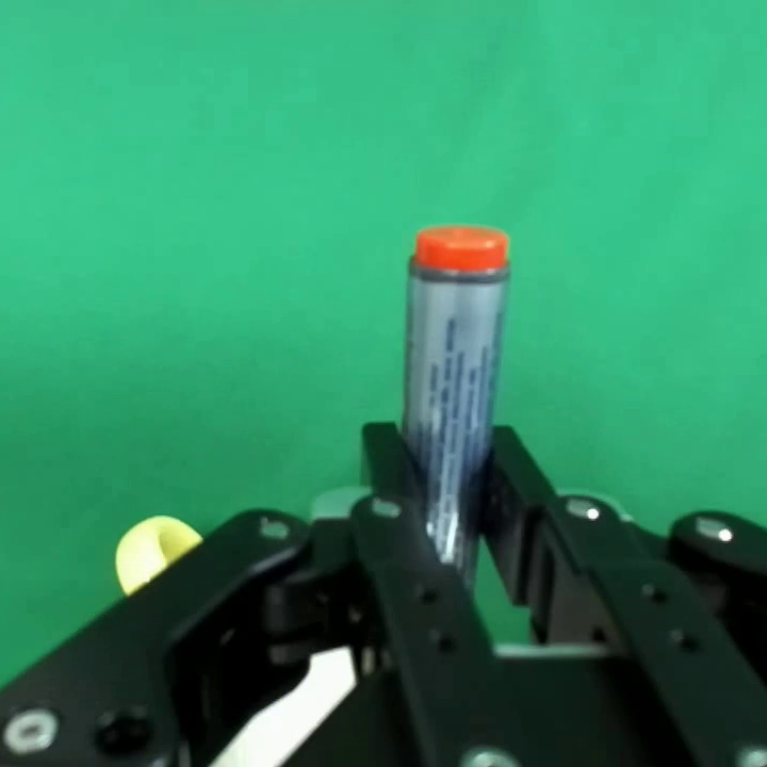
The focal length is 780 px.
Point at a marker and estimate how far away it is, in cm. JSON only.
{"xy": [457, 267], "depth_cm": 14.0}
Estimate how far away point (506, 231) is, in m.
0.298
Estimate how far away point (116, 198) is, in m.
0.328
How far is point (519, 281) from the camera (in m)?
0.296
